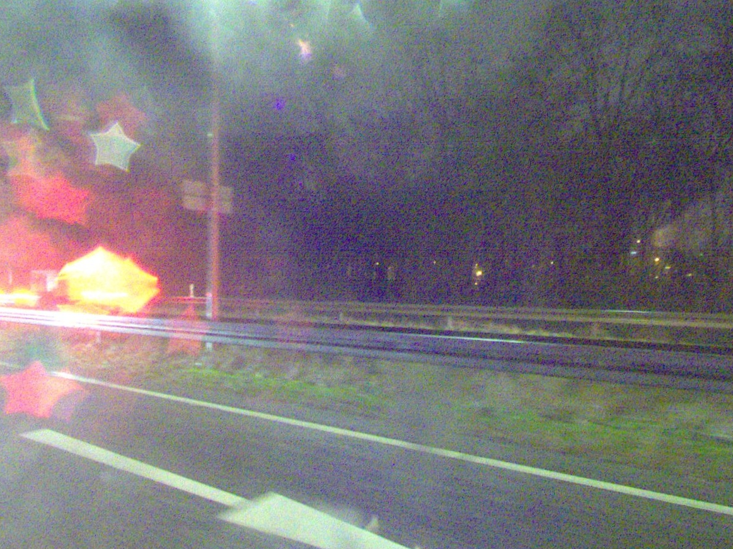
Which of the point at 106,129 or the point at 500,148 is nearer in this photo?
the point at 500,148

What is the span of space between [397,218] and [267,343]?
95.3 feet

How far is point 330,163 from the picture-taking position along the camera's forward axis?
43.3 meters

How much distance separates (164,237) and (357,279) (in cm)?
5430

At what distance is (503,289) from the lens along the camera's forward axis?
26053 millimetres

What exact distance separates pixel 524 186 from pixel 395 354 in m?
16.0

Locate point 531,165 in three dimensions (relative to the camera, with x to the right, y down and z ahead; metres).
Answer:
(5.36, -3.49, 20.99)

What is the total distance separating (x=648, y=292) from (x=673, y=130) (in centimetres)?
3727

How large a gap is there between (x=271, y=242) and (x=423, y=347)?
1796 inches

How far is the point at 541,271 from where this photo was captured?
22149 mm

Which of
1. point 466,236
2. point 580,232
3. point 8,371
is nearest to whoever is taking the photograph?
point 8,371

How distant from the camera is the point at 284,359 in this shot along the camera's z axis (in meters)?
8.68

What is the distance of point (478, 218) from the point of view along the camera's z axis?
21.9 meters

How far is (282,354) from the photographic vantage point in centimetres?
899

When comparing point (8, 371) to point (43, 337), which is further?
point (43, 337)

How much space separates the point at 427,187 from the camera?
3346cm

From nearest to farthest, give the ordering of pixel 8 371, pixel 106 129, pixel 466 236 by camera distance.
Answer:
pixel 8 371
pixel 466 236
pixel 106 129

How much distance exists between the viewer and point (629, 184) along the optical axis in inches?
761

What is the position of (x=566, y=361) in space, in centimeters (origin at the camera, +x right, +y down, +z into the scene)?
(183, 77, 598)

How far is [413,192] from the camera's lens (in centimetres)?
3773

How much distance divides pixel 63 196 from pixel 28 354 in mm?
31583

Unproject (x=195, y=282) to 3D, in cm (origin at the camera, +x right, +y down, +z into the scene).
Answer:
(-863, 41, 3128)

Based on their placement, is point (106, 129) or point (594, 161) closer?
point (594, 161)
